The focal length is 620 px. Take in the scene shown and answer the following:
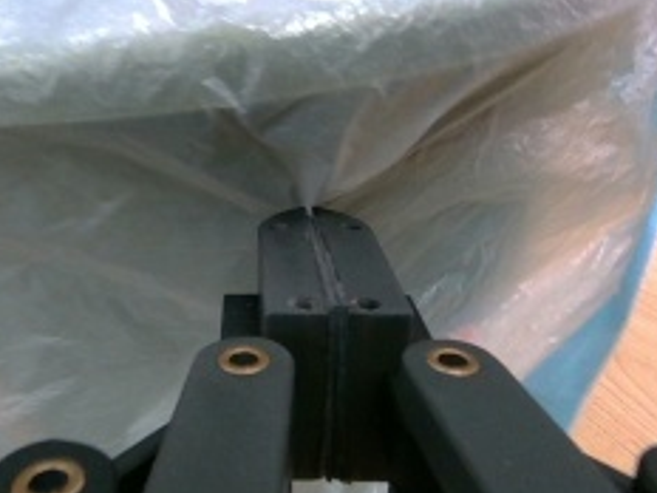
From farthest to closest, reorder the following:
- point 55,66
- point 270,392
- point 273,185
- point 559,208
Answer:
1. point 559,208
2. point 273,185
3. point 55,66
4. point 270,392

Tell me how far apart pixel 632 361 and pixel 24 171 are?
0.961 ft

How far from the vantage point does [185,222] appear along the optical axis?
0.372 ft

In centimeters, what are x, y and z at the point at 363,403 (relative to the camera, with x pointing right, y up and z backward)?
(0.4, -2.0, -8.1)

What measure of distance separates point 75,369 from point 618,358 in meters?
0.266

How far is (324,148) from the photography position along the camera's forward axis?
0.105 meters

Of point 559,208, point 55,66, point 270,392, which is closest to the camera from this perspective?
point 270,392

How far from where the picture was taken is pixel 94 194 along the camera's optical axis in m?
0.105

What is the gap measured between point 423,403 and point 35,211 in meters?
0.077

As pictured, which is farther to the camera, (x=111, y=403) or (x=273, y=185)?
(x=111, y=403)

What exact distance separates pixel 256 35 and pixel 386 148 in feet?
0.100

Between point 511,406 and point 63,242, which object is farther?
point 63,242

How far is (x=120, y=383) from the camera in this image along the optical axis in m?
0.134

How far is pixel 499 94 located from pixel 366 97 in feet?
0.090

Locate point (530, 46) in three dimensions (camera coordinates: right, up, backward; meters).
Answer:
(0.033, 0.033, -0.105)

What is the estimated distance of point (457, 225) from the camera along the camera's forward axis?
12.8 cm

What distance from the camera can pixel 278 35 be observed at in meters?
0.094

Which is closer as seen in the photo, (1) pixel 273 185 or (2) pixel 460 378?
(2) pixel 460 378

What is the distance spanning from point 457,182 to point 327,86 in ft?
0.121

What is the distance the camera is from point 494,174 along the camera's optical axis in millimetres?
123

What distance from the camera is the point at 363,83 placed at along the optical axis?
3.90 inches

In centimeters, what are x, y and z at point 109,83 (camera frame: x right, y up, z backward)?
(-3.5, 2.6, -9.3)

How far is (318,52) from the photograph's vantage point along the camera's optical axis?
96 millimetres
